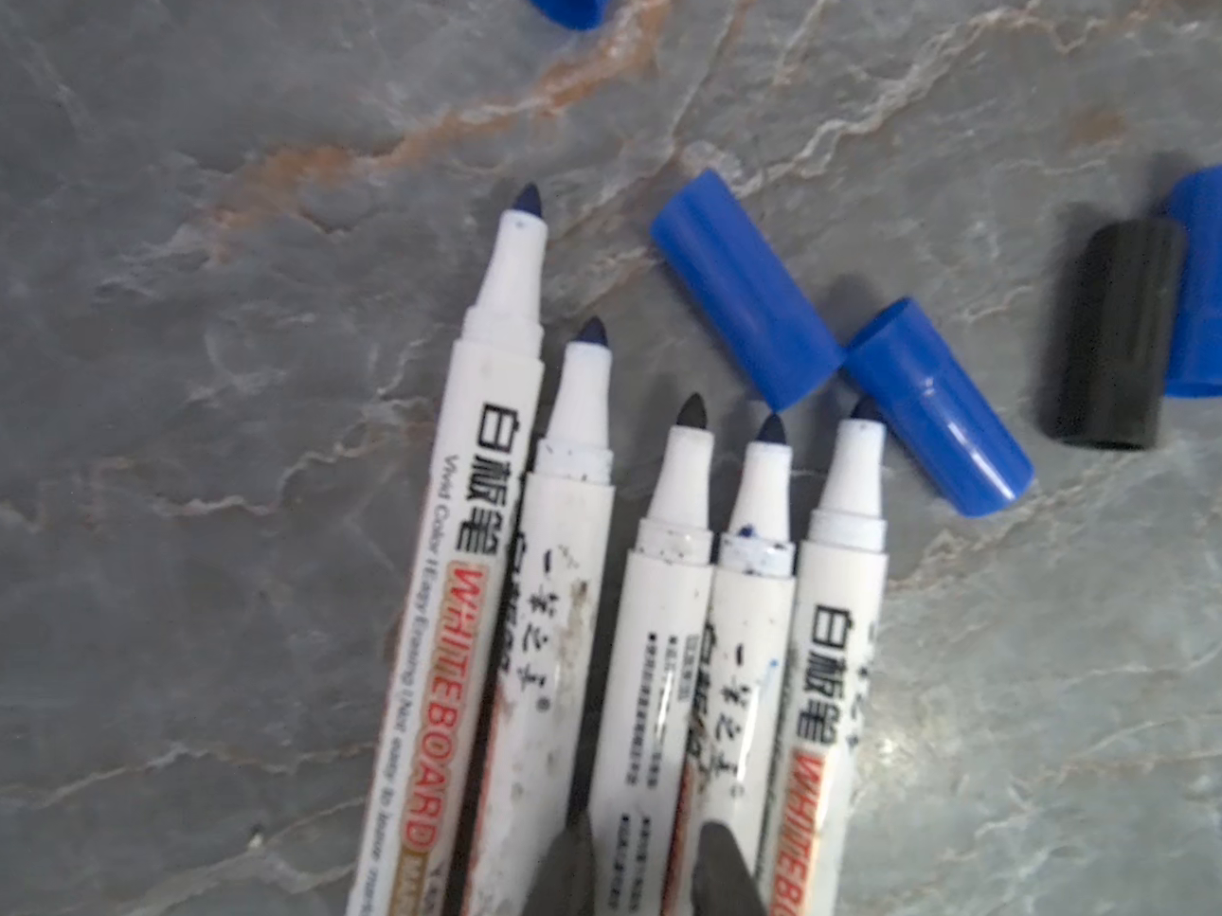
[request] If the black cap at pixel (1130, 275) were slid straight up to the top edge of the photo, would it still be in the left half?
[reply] no
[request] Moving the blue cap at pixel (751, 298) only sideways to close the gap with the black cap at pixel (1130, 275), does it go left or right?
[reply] right
